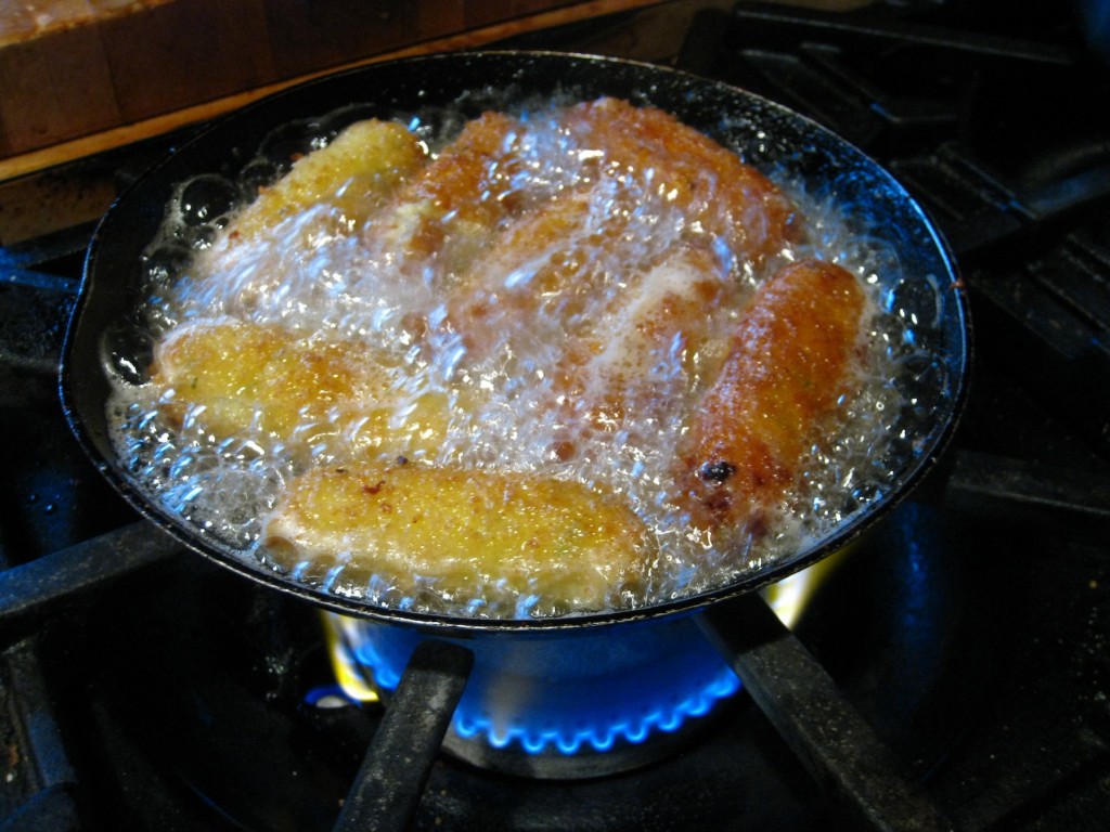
Query: Measure the straight-line distance from the pan rim at pixel 499,622 to the fried food piece at pixel 463,534. [inches] Tell me briefly.
Result: Around 1.5 inches.
Query: I need to know which of the point at 300,198 and the fried food piece at pixel 463,534 is farther from the camera. Answer in a sentence.
Result: The point at 300,198 is deeper.
Query: Is it the pan rim or the point at 312,296 that's closer to the camera? Tell me briefly.
Result: The pan rim, it seems.
